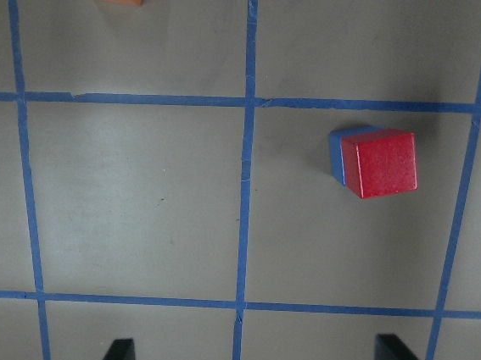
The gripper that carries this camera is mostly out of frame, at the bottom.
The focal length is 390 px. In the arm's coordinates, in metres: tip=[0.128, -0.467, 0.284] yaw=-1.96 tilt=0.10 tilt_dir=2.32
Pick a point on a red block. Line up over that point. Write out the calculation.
Red block: pixel (378, 157)
Where the gripper would land: (244, 203)
Gap right in the image ~ 0.112 m
Gap up in the image ~ 0.058 m
Image right, in the arm's axes = (cos(yaw), sin(yaw)) = (cos(-1.96), sin(-1.96)) = (-0.379, -0.925)
Image up, in the arm's axes = (-sin(yaw), cos(yaw)) = (0.925, -0.379)
Move = gap right * image right + gap up * image up = 0.112 * (-0.379, -0.925) + 0.058 * (0.925, -0.379) = (0.011, -0.126) m
Goal = tip + move = (0.128, -0.467) + (0.011, -0.126) = (0.139, -0.593) m
Distance to move = sqrt(0.011**2 + (-0.126)**2) = 0.126 m
Lined up to begin with (within 0.02 m)? 0.126 >= 0.02, so no
